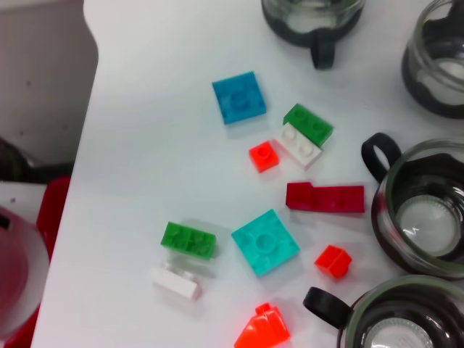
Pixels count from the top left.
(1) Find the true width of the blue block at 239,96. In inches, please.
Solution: ~1.2 inches
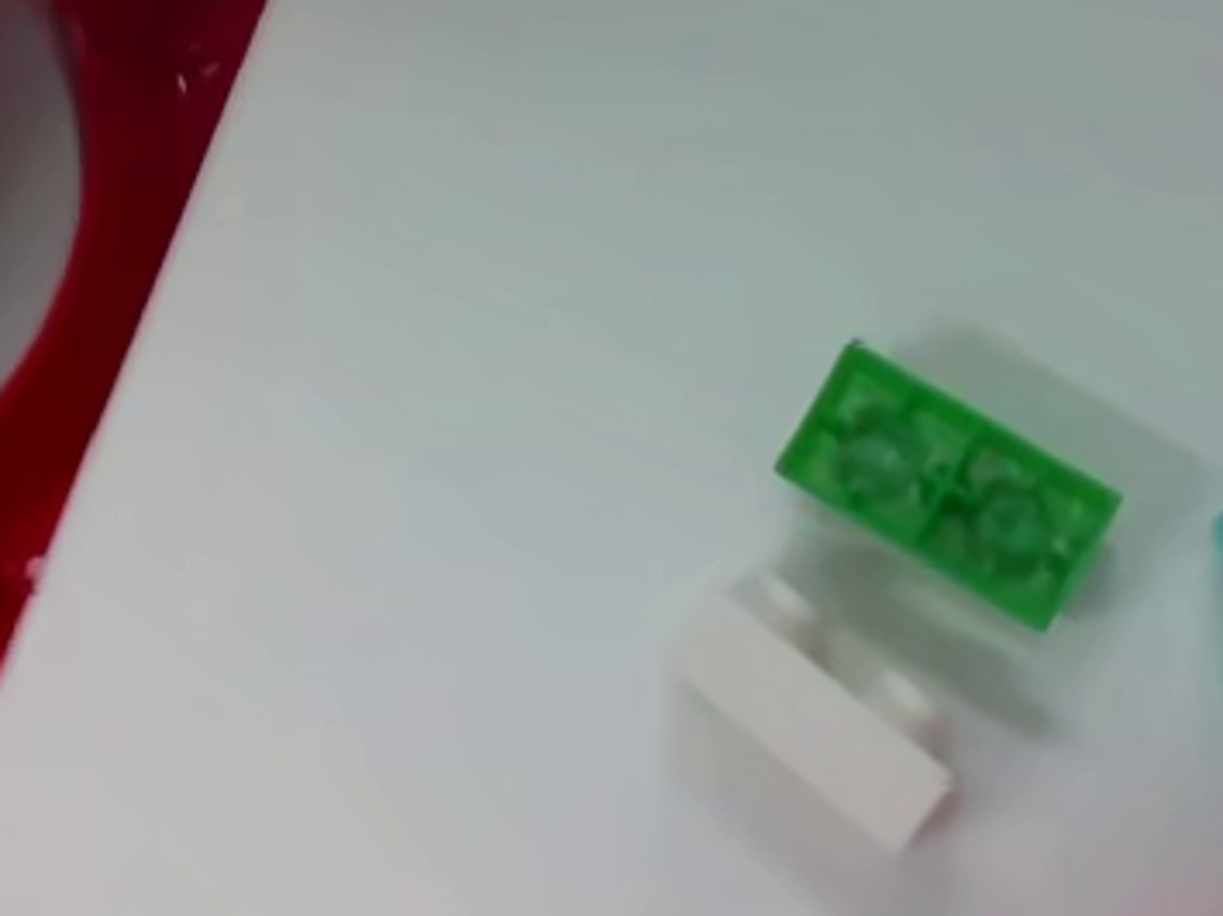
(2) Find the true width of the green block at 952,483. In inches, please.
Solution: ~0.6 inches
